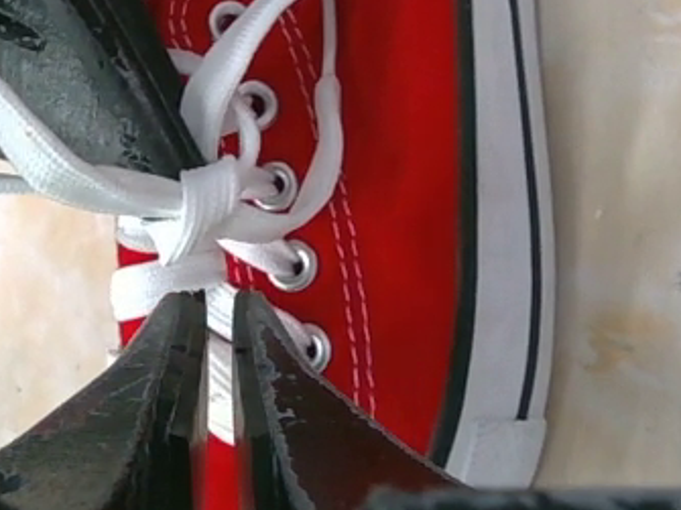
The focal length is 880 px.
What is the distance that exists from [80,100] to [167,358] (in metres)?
0.054

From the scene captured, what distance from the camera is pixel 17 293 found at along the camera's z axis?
306mm

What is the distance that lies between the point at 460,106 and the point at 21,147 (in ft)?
0.245

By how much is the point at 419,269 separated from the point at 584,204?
1.38 inches

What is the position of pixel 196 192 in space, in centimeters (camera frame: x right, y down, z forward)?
(-2.3, -1.0, 13.9)

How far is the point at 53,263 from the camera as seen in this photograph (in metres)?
0.291

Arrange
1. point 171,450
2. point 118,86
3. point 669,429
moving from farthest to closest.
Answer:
1. point 669,429
2. point 118,86
3. point 171,450

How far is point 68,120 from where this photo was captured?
0.143 metres

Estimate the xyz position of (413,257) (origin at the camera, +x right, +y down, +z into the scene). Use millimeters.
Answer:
(12, 0, 157)

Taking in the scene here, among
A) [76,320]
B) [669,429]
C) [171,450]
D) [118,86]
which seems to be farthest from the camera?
[76,320]

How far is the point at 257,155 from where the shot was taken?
162 millimetres

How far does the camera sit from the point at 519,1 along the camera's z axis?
163 millimetres

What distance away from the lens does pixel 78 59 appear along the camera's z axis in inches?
5.42

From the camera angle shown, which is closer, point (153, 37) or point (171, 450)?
point (171, 450)

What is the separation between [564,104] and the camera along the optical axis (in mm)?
170

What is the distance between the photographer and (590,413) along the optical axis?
0.167m

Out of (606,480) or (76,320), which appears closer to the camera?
(606,480)

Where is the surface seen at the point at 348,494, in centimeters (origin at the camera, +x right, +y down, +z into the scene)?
(0.0, 1.9, 7.2)

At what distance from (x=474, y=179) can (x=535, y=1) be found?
4.5cm

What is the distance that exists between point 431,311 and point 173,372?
2.33 inches

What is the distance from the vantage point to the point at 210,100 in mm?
142
